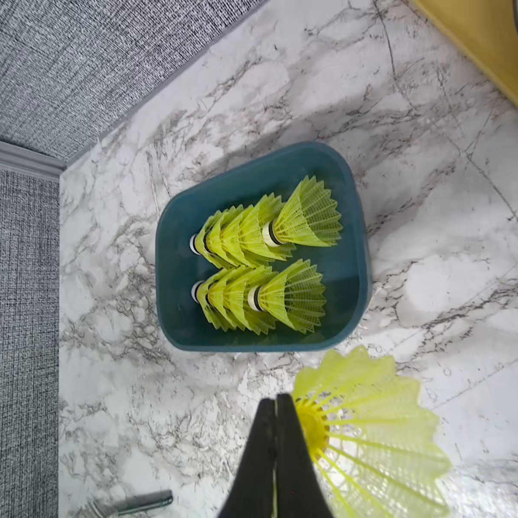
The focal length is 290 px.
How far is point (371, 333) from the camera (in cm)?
27.1
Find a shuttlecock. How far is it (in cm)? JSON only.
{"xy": [291, 297], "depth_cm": 28.4}
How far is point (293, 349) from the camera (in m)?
0.243
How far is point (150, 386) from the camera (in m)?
0.437
